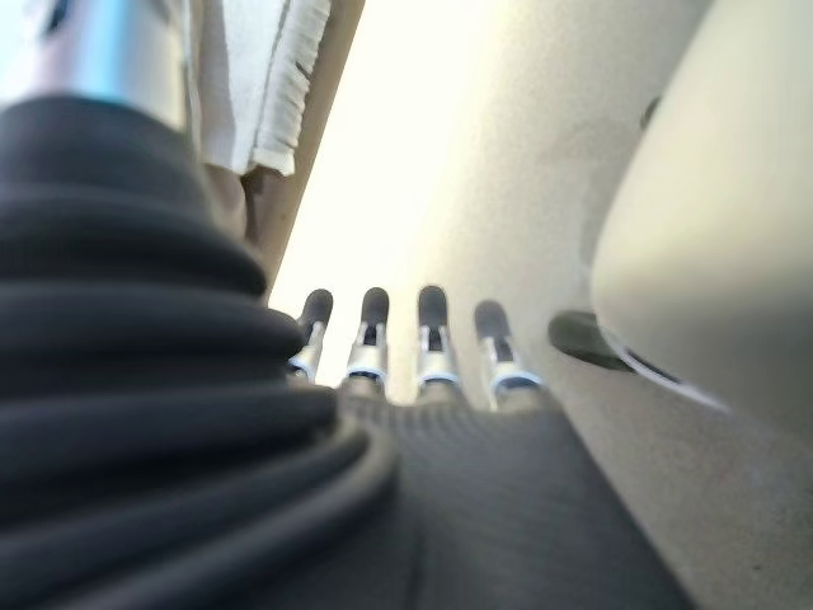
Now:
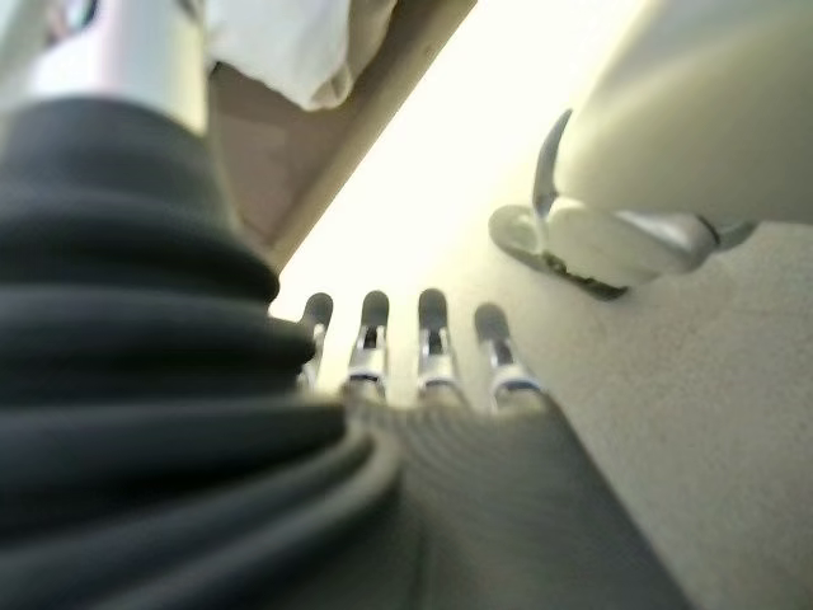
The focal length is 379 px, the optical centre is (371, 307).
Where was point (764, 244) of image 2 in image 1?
[579, 278]
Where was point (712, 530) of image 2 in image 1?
[658, 519]
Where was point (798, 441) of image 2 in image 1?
[684, 416]
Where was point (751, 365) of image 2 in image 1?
[616, 368]
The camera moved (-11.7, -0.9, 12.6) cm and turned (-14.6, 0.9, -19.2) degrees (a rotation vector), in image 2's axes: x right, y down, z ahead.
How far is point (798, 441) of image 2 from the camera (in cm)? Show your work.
Match in image 1: (684, 416)
Lens distortion: too large to triangulate
Depth ≈ 39.3 cm
